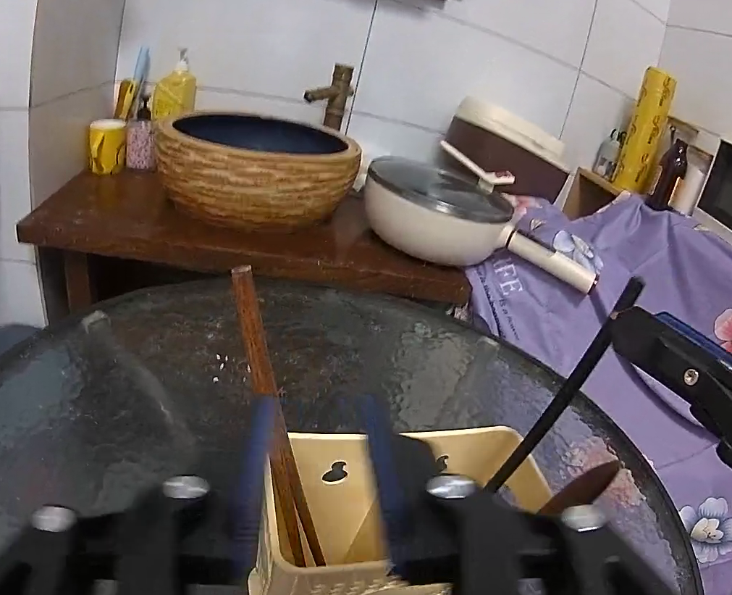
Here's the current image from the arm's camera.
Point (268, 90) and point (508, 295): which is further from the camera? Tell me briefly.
Point (268, 90) sits farther back.

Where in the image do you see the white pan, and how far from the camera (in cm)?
(437, 222), 70.7 cm

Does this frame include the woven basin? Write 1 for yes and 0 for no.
1

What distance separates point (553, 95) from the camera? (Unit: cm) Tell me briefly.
Around 105.5 cm.

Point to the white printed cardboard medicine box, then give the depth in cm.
I can't find the white printed cardboard medicine box in this picture.

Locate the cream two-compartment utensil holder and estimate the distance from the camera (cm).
(350, 592), 16.6 cm

